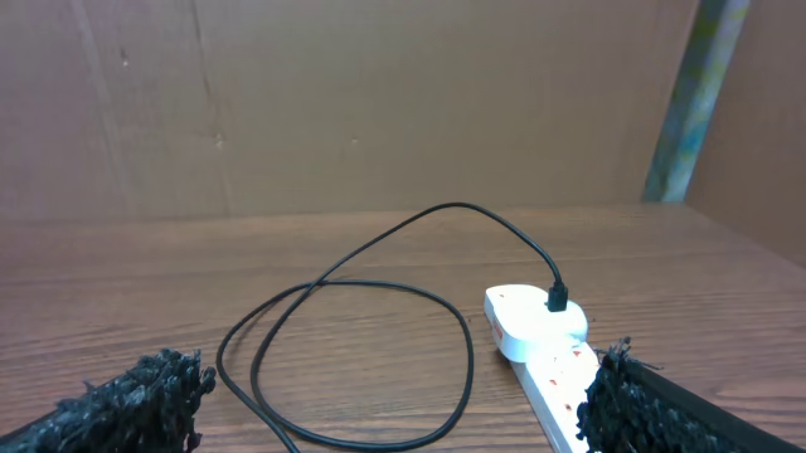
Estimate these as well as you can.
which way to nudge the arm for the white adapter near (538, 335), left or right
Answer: right
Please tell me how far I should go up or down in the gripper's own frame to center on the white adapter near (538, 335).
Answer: down by 132 mm
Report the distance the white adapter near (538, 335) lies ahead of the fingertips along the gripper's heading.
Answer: 173 mm
